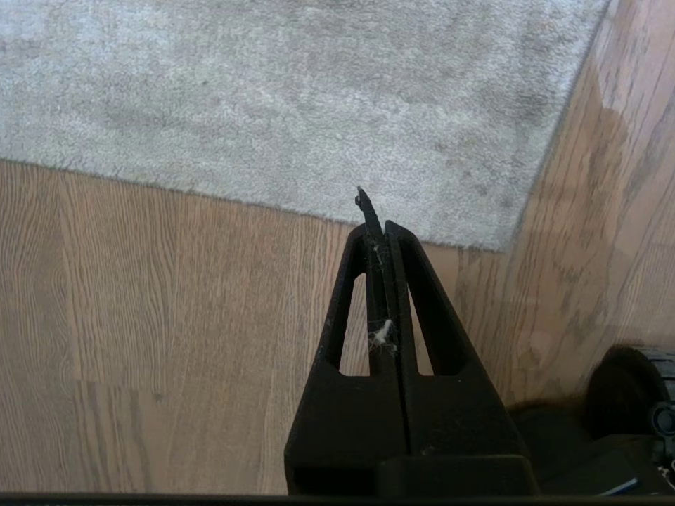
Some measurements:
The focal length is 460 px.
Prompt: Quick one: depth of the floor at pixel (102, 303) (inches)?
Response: 21.6

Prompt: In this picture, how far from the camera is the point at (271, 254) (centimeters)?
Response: 51.3

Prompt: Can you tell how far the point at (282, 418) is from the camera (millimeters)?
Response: 607

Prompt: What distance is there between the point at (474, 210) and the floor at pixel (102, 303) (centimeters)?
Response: 44.4

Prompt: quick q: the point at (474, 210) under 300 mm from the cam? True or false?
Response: False.

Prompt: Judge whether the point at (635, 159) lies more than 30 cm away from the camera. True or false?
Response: True.

